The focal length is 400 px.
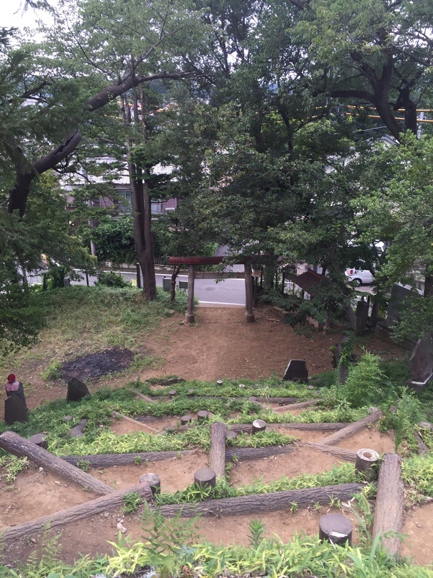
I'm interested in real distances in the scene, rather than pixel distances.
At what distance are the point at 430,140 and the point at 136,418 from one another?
6462 millimetres

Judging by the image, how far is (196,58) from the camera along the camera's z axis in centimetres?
1209

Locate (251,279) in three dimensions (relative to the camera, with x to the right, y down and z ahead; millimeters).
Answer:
(1192, -325, 13570)

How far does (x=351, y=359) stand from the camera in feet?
29.7

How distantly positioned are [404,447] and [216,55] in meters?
12.0

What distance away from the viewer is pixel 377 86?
10.1m

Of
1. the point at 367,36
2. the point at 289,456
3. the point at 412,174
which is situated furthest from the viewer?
the point at 367,36

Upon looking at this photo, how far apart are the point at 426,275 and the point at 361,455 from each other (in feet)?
17.1

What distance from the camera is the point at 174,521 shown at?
8.82 feet

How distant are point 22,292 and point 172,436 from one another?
4739 millimetres

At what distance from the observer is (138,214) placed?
15.6 meters

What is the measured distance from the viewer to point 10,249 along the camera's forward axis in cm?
748

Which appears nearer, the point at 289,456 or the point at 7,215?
the point at 289,456

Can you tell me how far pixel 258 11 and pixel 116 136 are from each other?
5.86 meters

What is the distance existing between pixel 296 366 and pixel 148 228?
923 centimetres

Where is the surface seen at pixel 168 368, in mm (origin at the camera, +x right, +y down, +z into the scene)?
(-1354, 2230, 11172)

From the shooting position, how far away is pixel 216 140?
10.9 meters

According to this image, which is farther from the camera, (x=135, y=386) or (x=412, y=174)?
(x=135, y=386)

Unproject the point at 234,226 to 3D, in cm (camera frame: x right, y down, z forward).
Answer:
(44, -158, 1001)

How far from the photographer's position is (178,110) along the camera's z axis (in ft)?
40.0

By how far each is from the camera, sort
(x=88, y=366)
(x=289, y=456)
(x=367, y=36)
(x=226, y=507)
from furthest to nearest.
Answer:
(x=88, y=366) → (x=367, y=36) → (x=289, y=456) → (x=226, y=507)

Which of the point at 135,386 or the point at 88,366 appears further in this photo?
the point at 88,366

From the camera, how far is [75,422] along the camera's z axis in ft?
19.2
